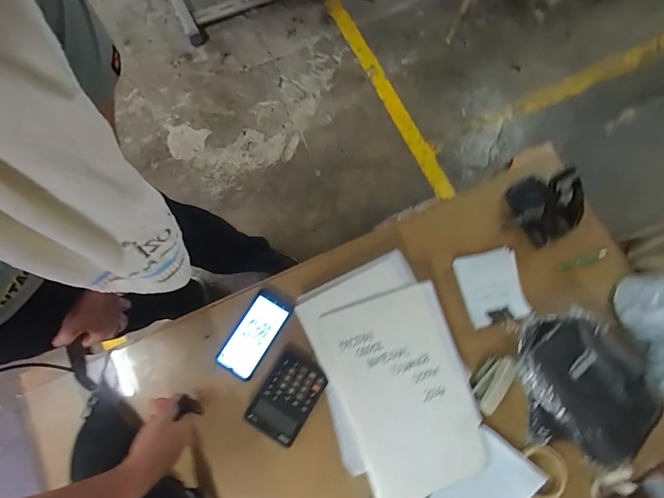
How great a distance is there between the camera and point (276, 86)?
1533mm

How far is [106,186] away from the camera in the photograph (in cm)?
27.9

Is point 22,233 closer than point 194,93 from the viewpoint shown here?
Yes

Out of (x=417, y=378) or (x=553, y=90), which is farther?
(x=553, y=90)

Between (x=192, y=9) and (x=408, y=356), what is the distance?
6.066 feet

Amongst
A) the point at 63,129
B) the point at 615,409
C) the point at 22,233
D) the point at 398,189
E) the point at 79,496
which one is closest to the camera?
the point at 63,129

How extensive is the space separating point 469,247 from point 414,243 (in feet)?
0.38

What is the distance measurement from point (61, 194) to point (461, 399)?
662 mm

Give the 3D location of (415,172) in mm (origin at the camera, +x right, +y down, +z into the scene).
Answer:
(358, -328, 1456)

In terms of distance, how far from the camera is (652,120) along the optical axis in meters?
1.60

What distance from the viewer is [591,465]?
64.5cm

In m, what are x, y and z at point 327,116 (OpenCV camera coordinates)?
(-0.018, -0.590, 1.519)

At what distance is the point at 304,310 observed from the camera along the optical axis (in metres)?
0.65

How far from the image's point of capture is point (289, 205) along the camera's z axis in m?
1.42

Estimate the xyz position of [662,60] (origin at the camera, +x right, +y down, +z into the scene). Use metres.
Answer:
(1.448, -0.825, 1.495)

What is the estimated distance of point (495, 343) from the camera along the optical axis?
67.7cm

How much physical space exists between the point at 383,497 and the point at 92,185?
0.66m

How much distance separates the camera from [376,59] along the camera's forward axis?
1.61 meters

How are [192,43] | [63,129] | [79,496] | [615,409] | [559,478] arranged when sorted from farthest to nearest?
1. [192,43]
2. [559,478]
3. [615,409]
4. [79,496]
5. [63,129]

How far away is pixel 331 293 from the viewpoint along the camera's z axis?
67.0 cm

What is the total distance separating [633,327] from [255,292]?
2.497 feet

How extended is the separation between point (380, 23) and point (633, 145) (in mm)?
1379

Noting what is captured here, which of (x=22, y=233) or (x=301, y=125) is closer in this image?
(x=22, y=233)
